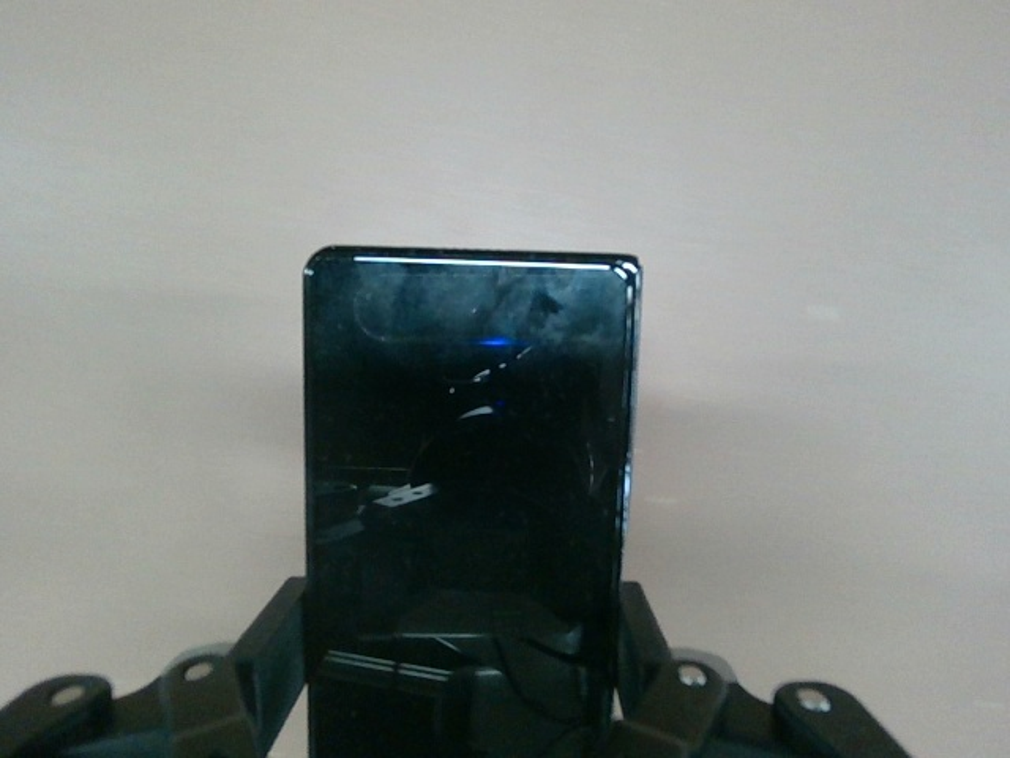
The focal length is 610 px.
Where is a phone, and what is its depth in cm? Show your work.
Pixel: (471, 371)
Opposite edges: (306, 502), (627, 502)
Size in pixels = 627 - 306 = 321 px
Real size ~ 6.9 cm
Distance = focal length * real size / size in pixels = 610 * 6.9 / 321 = 13.1 cm
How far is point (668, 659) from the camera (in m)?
0.115
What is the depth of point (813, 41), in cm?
23.0
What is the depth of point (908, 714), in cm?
25.4
